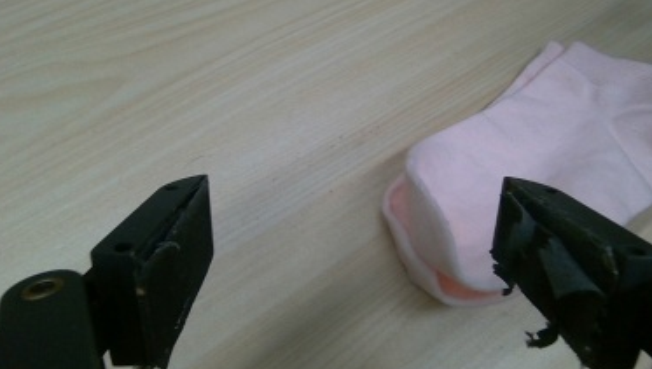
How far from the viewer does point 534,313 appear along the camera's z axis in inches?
6.17

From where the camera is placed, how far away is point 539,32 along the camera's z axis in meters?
0.234

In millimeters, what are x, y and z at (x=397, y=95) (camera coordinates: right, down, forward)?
(38, -47, 199)

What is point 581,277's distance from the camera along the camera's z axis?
0.071m

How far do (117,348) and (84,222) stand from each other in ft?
0.355

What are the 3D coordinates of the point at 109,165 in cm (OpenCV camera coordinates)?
(-9.6, -0.8, 16.5)

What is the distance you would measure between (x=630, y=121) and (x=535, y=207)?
155mm

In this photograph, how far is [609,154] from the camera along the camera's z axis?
7.27 inches

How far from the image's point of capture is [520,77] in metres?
0.209

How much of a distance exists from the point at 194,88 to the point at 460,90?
139 mm

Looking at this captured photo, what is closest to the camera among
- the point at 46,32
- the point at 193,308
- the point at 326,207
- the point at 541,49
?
the point at 193,308

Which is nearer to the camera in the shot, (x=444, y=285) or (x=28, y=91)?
(x=444, y=285)

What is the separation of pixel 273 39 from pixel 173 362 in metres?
0.162

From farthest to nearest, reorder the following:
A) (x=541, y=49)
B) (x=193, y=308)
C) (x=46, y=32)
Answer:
(x=541, y=49) > (x=46, y=32) > (x=193, y=308)

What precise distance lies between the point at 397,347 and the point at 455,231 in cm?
5.1

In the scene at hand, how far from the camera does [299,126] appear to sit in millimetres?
184

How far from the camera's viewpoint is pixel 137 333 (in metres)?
0.064

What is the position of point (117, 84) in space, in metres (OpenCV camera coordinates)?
(-0.102, -0.049, 0.183)

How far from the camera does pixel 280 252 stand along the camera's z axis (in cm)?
15.7

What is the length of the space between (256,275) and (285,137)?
0.066m

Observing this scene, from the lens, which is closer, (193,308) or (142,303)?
(142,303)

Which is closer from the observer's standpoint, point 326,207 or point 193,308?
point 193,308

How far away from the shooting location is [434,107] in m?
0.198
